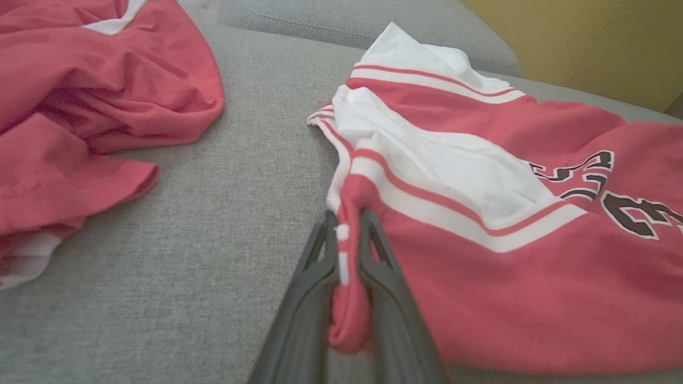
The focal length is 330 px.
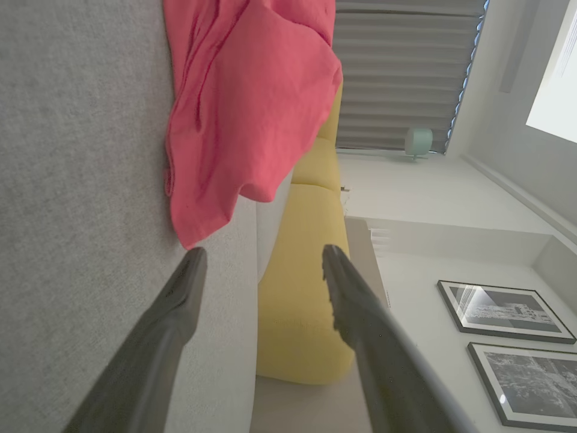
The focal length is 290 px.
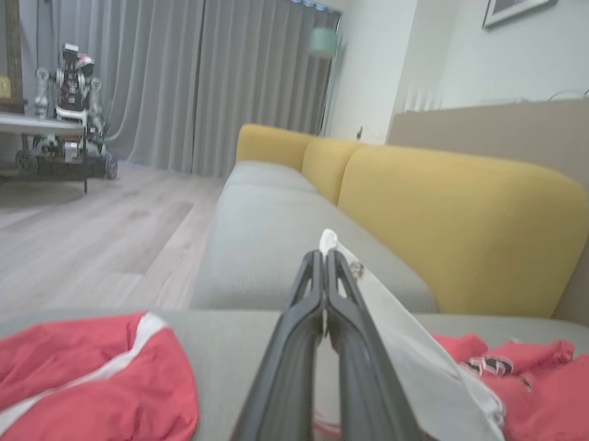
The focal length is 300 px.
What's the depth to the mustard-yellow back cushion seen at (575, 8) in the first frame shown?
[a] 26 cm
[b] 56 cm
[b]
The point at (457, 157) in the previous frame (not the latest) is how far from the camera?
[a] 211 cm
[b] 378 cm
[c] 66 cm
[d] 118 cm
[b]
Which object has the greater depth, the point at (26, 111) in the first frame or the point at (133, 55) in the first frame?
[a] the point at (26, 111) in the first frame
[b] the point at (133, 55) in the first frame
[b]
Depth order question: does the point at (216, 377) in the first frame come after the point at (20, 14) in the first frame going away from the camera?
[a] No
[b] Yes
[a]
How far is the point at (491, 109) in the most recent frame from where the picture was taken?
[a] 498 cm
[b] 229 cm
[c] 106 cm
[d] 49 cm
[c]
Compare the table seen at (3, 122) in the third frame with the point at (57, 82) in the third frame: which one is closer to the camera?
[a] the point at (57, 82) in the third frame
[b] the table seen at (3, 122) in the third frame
[b]
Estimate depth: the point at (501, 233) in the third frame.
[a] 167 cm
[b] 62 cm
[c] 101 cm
[b]
